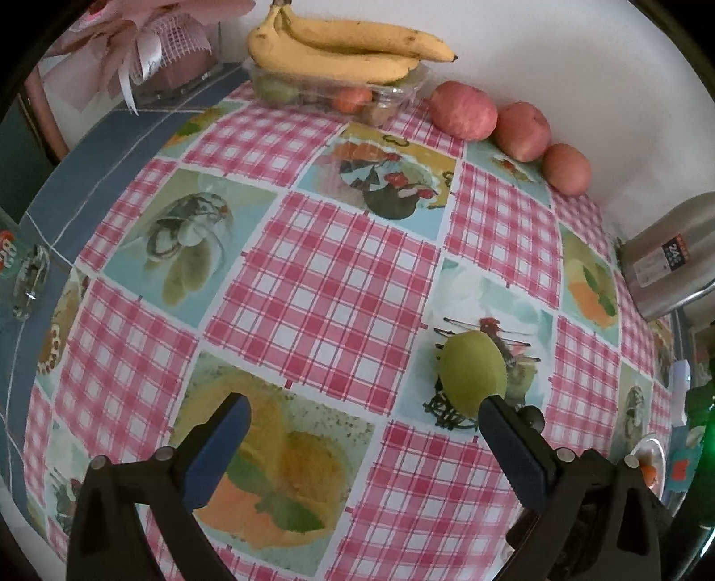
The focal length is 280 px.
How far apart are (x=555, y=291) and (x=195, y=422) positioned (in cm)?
29.0

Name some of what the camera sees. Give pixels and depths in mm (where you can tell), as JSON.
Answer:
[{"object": "green fruit", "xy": [472, 373], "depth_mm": 133}, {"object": "clear plastic box", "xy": [335, 91]}, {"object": "steel kettle", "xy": [670, 259]}, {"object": "tabletop", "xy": [321, 285], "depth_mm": 168}]

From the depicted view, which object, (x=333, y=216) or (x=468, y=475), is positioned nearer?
(x=468, y=475)

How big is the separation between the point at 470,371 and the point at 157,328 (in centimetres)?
18.9

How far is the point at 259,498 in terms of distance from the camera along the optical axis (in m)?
0.123

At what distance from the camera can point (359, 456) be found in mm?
141

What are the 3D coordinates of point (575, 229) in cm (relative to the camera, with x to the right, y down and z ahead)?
(25.0, -10.0, 23.9)

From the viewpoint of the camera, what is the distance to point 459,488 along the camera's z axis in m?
0.142

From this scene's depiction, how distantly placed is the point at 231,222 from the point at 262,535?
0.205 meters

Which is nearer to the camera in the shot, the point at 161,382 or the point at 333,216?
the point at 161,382

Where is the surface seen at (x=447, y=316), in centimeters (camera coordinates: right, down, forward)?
(5.7, 0.1, 17.6)

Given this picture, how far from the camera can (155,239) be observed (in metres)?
0.157

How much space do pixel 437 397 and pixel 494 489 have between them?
0.270 ft

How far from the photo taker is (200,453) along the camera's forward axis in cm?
6.3

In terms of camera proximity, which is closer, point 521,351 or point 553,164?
point 521,351

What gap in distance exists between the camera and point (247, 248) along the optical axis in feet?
0.550

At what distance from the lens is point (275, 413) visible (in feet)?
0.462

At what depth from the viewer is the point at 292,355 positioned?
0.152 metres
